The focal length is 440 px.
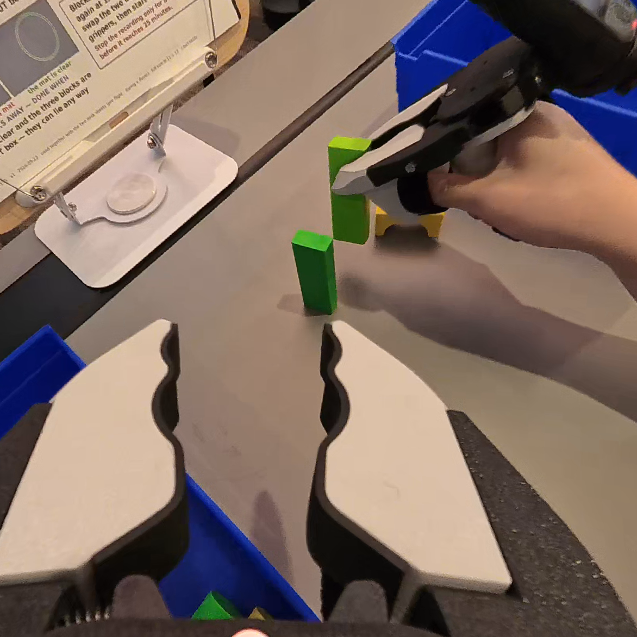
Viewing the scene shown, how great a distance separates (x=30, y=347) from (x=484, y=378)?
0.357 meters

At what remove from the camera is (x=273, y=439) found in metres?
0.356

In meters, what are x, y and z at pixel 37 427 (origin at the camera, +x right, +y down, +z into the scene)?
(-0.055, 0.021, 0.077)

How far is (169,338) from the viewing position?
0.112 meters

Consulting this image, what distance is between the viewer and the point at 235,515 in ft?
1.070

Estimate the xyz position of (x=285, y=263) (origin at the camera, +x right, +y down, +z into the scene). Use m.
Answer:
(-0.036, -0.053, 0.448)

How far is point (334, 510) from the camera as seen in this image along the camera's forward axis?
7.0cm

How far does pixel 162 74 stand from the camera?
377 mm

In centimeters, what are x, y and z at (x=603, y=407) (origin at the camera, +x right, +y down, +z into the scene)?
(20.7, 7.0, 35.6)

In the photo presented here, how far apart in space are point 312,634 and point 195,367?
1.193 ft

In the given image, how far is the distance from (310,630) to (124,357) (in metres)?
0.075

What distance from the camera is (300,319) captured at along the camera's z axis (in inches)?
16.27

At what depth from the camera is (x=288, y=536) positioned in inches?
12.47

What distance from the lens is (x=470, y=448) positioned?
0.286ft

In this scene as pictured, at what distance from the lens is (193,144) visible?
1.803 ft
